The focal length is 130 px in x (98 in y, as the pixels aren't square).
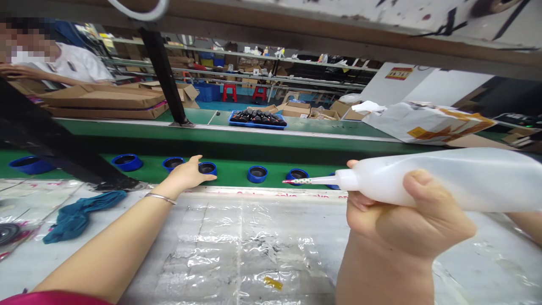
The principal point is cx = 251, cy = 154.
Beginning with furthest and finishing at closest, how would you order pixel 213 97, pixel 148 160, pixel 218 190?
pixel 213 97, pixel 148 160, pixel 218 190

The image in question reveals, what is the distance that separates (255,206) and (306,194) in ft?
0.524

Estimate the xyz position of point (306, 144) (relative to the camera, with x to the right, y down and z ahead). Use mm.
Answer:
(275, -65, 667)

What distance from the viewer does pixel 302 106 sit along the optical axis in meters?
2.261

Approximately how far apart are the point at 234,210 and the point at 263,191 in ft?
0.336

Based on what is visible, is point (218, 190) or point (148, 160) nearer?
point (218, 190)

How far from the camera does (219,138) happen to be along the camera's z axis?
66.3 centimetres

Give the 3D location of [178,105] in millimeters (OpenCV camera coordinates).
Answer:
(-306, -275, 558)

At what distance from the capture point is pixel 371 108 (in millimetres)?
1005

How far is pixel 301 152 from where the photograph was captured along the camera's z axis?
68.3 centimetres

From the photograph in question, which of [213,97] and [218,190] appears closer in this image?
[218,190]

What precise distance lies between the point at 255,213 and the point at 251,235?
0.055 metres

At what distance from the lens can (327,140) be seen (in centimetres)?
66.8

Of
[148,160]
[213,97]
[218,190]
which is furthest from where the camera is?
[213,97]

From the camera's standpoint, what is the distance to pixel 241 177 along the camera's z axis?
1.502 ft

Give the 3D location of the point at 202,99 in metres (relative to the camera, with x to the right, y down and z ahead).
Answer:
(-1.162, -1.726, 3.175)

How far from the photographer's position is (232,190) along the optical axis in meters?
0.371

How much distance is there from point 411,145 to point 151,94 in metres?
1.578

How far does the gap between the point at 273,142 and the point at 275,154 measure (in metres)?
0.078

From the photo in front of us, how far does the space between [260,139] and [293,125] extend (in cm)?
30.3

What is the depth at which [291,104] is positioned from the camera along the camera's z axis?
226.1 cm

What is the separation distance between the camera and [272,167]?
22.87 inches
